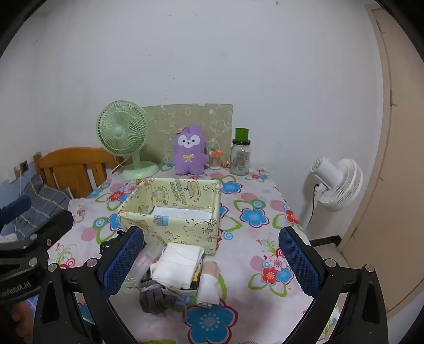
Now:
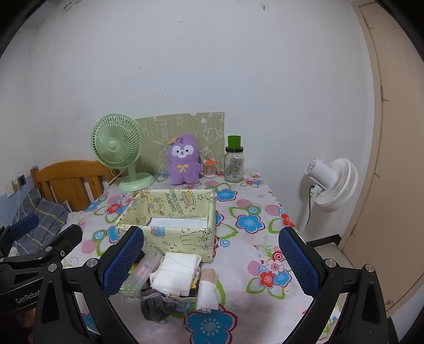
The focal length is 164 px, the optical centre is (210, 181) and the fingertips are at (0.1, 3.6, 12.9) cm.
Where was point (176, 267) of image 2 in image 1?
[177, 258]
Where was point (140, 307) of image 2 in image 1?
[139, 298]
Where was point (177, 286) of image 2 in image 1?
[178, 278]
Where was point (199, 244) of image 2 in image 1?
[202, 235]
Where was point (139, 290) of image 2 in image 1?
[138, 281]
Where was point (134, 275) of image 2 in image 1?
[135, 265]
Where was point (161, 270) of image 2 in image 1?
[162, 260]
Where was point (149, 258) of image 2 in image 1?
[150, 248]
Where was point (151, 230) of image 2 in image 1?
[155, 219]
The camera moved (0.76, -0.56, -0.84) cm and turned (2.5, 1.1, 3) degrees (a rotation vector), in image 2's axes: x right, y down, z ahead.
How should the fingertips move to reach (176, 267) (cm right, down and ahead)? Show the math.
Match in image 1: (177, 258)
Lens distortion: too large to triangulate
Depth: about 25.5 cm
Right of the camera: about -6.1 cm
Down from the camera: about 15.2 cm
From the fingertips = (right, down, depth) - fingertips = (-6.1, 15.2, 25.5) - (0.1, 3.6, 12.9) = (-6.2, 11.6, 12.6) cm
If I closed now, would that point be between the fingertips? no
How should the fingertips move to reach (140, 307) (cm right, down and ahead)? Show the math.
Match in image 1: (139, 298)
Lens distortion: too large to triangulate
Depth: about 19.0 cm
Right of the camera: about -11.5 cm
Down from the camera: about 20.7 cm
From the fingertips = (right, down, depth) - fingertips = (-11.5, 20.7, 19.0) - (0.1, 3.6, 12.9) = (-11.6, 17.1, 6.1) cm
If I closed now, would that point be between the fingertips? no
